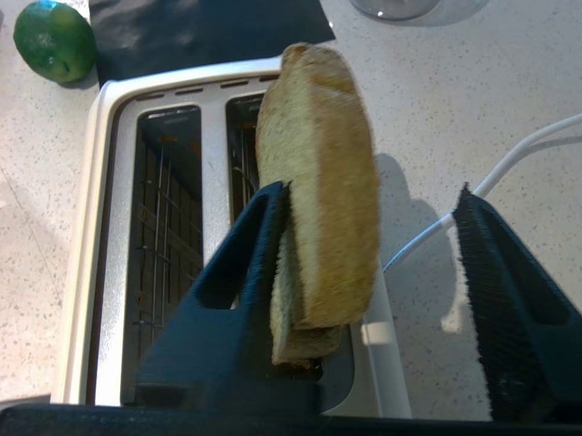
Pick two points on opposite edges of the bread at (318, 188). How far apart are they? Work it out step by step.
True size ≈ 8.5 cm
Endpoints: (306, 44), (331, 327)
Size in the image = √((331 - 306)² + (327 - 44)²) = 284 px
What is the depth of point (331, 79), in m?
0.111
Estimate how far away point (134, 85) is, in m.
0.190
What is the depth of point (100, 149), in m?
0.176
